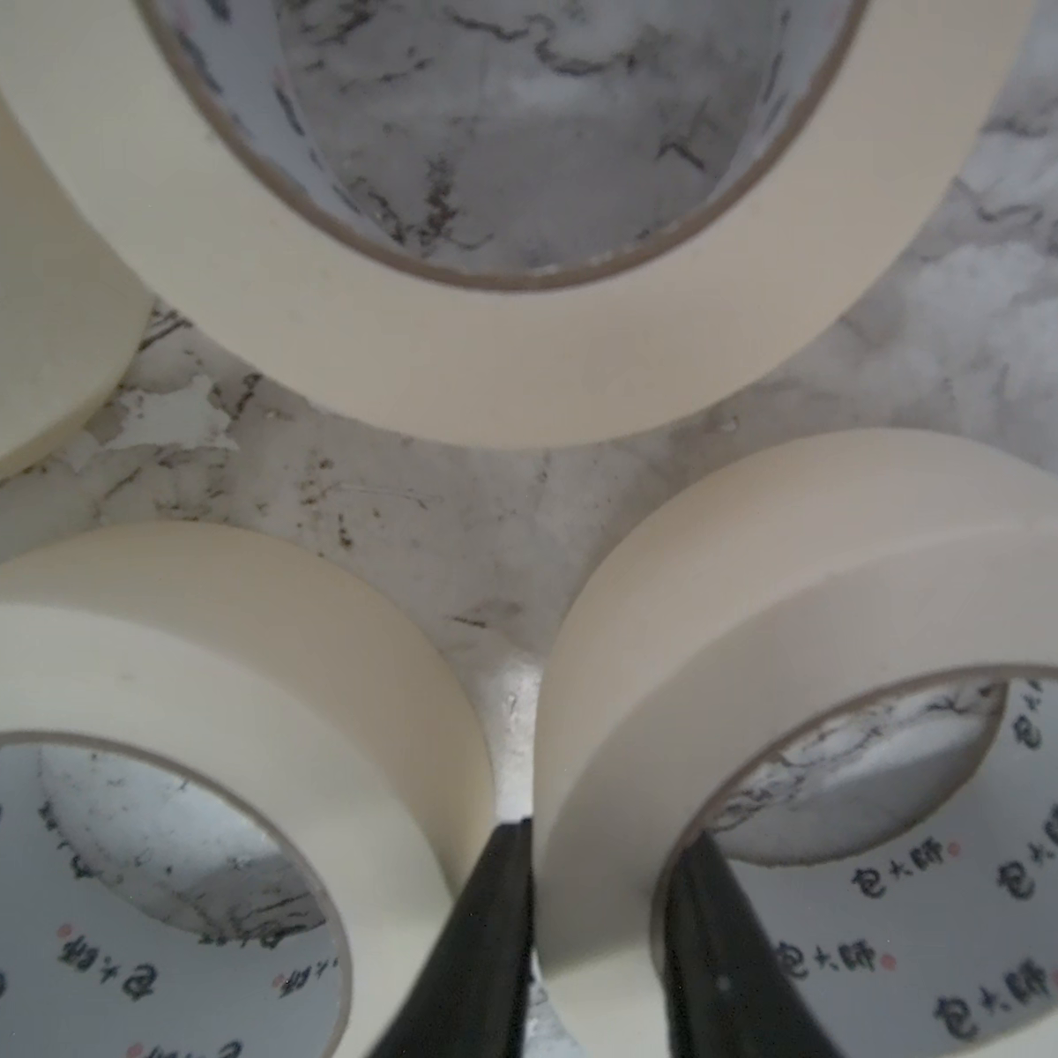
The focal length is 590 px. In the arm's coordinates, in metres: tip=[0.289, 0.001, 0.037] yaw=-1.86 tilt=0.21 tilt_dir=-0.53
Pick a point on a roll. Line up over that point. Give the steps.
Roll: at (1029, 953)
Spot straight below the gripper: (584, 864)
Gap right in the picture ≈ 0.078 m
Gap up in the picture ≈ -0.022 m
Picture right, in the arm's axes = (cos(yaw), sin(yaw)) = (cos(-1.86), sin(-1.86)) = (-0.285, -0.958)
Picture up, in the arm's axes = (-sin(yaw), cos(yaw)) = (0.958, -0.285)
Move = gap right * picture right + gap up * picture up = 0.078 * (-0.285, -0.958) + (-0.022) * (0.958, -0.285) = (-0.043, -0.068) m
Goal = tip + move = (0.289, 0.001) + (-0.043, -0.068) = (0.246, -0.067) m
Distance to move = sqrt((-0.043)^2 + (-0.068)^2) = 0.080 m
Already lined up (within 0.02 m)? 0.080 >= 0.02, so no
